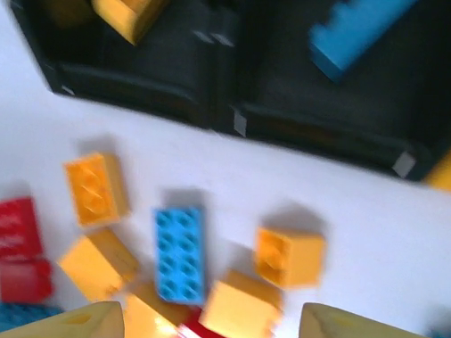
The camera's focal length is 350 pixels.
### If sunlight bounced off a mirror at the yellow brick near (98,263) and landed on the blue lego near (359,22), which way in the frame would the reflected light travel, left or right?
right

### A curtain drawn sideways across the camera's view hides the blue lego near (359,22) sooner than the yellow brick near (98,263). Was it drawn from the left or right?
right

